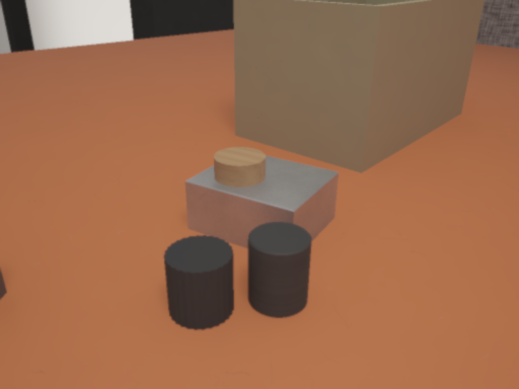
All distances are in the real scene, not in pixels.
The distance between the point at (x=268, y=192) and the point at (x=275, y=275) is 6 cm.
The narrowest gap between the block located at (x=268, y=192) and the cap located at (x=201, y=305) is 3 cm.
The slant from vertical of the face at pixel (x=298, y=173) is 90 deg.
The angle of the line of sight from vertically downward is 64 deg.
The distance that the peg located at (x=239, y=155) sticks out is 1 cm.
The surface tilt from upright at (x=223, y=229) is 0 deg.
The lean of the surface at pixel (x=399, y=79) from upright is 0 deg.
